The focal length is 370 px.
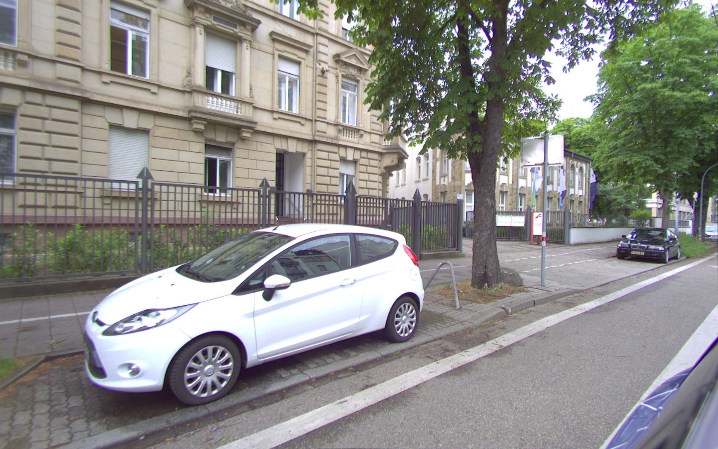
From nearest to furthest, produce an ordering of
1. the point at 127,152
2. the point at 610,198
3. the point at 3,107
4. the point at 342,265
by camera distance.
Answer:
the point at 342,265, the point at 3,107, the point at 127,152, the point at 610,198

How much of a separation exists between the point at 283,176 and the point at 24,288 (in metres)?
12.5

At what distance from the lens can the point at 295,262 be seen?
5.17 m

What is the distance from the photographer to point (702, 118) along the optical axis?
1982cm

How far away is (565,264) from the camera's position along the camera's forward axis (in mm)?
12877

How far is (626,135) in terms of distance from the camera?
20228mm

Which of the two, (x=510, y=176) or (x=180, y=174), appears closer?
(x=180, y=174)

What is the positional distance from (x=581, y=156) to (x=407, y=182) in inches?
714

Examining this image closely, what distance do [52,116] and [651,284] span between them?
16.8m

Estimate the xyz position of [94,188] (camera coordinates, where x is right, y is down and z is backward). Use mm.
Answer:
(-8047, -950, -11510)

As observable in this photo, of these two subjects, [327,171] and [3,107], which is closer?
[3,107]

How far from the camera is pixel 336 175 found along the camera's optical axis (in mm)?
17419

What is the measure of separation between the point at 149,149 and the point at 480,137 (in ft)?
35.1

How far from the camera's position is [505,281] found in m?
8.28

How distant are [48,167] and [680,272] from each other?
19.4 meters

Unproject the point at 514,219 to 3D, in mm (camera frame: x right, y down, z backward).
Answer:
(10109, -47, -23407)

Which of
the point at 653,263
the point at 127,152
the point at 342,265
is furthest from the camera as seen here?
the point at 653,263

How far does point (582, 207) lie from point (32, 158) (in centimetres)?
4423

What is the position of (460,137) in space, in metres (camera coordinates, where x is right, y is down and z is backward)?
(2.05, -1.53, -7.11)

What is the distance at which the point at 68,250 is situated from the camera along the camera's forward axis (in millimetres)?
6710

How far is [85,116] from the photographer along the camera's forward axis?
1133 cm

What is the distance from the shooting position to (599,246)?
19.8 metres

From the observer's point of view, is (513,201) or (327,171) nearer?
(327,171)
